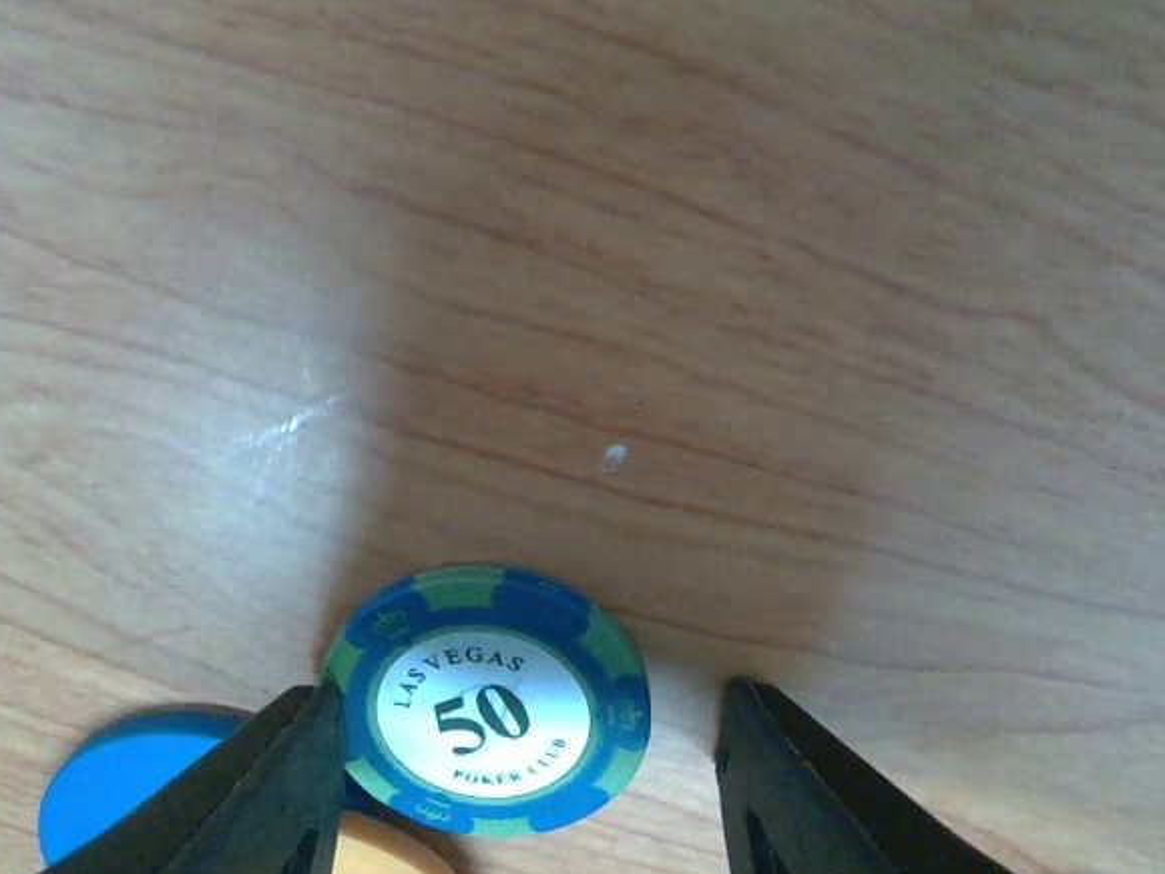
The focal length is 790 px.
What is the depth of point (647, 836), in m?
0.104
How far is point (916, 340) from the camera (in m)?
0.075
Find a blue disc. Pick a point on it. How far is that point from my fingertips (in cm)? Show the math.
Where the fingertips would meet: at (531, 725), depth ≈ 9.5 cm
Blue disc: at (497, 704), depth ≈ 9.2 cm
Forward = object depth - fingertip depth = 9.2 - 9.5 = -0.3 cm
Right of the fingertips ≈ -0.4 cm
Down from the fingertips ≈ -0.4 cm
Total distance = √(forward² + right² + down²) = √((-0.3)² + (-0.4)² + (-0.4)²) = 0.6 cm
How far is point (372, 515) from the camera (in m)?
0.087
